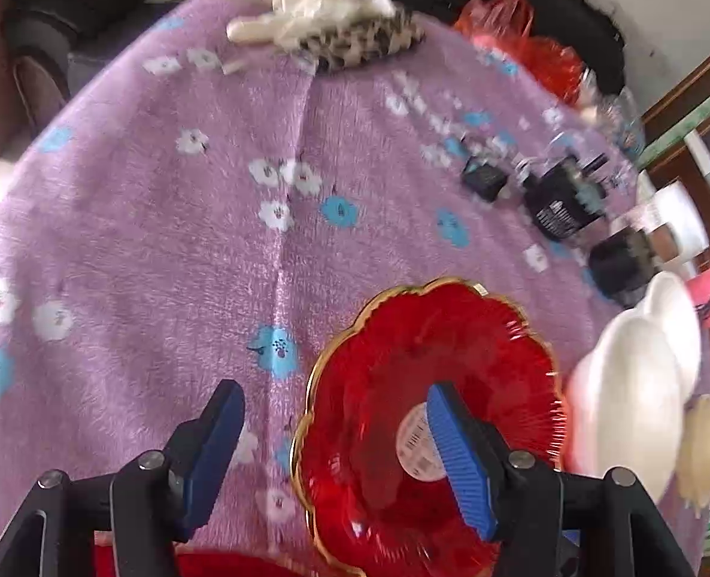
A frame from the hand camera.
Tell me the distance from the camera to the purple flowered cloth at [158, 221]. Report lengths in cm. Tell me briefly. 16.4 centimetres or so.
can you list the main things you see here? there's a flowered purple cloth, red dishes with gold rims, white bowl-like dishes, some small black items, a red plastic bag and a gripper with blue pads.
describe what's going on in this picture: a two-fingered gripper is held over a surface covered with a purple flowered cloth, with a shiny red dish right by its fingers. white dishes and small black objects sit along the right side, and a red plastic bag and a leopard-print item are near the far edge.
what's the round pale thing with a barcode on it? it looks like a sticker stuck on the red dish.
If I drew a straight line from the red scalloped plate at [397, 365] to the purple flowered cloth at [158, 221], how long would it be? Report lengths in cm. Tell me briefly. 14.2 centimetres or so.
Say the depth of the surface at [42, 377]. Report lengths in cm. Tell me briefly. About 11.4 centimetres.
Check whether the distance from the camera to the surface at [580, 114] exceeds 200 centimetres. No.
